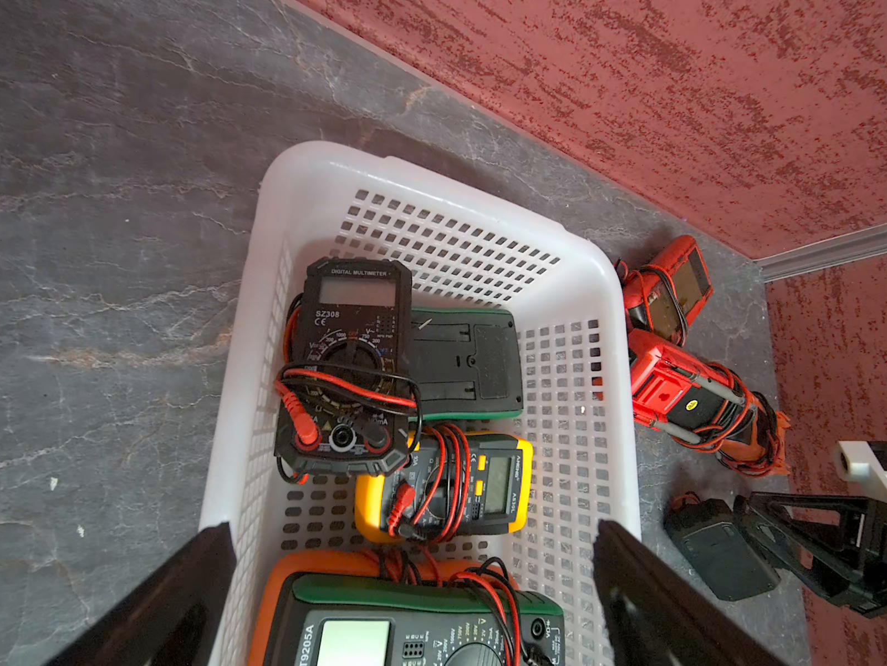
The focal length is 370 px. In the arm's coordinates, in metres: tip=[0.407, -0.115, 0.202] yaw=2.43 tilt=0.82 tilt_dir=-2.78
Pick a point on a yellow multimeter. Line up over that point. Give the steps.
Yellow multimeter: pixel (500, 454)
Going straight down, the gripper lands at: (302, 477)
Offset right in the picture ≈ 0.147 m
Offset up in the picture ≈ 0.006 m
Picture right, in the arm's axes = (cos(yaw), sin(yaw)) = (cos(2.43), sin(2.43)) = (-0.757, 0.653)
Picture up, in the arm's axes = (-sin(yaw), cos(yaw)) = (-0.653, -0.757)
Move = offset right × picture right + offset up × picture up = 0.147 × (-0.757, 0.653) + 0.006 × (-0.653, -0.757) = (-0.115, 0.091) m
New position = tip + move = (0.407, -0.115) + (-0.115, 0.091) = (0.292, -0.024) m
Length of the move = √((-0.115)² + 0.091²) = 0.147 m
Lined up to begin with (within 0.02 m)? 0.147 ≥ 0.02, so no
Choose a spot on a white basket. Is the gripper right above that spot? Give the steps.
White basket: pixel (345, 202)
Going straight down, the gripper lands at: (302, 477)
Offset right in the picture ≈ 0.009 m
Offset up in the picture ≈ 0.147 m
Picture right, in the arm's axes = (cos(yaw), sin(yaw)) = (cos(2.43), sin(2.43)) = (-0.757, 0.653)
Picture up, in the arm's axes = (-sin(yaw), cos(yaw)) = (-0.653, -0.757)
Move = offset right × picture right + offset up × picture up = 0.009 × (-0.757, 0.653) + 0.147 × (-0.653, -0.757) = (-0.103, -0.105) m
New position = tip + move = (0.407, -0.115) + (-0.103, -0.105) = (0.304, -0.220) m
Length of the move = √((-0.103)² + (-0.105)²) = 0.147 m
Lined up (within 0.02 m)? 0.147 ≥ 0.02, so no
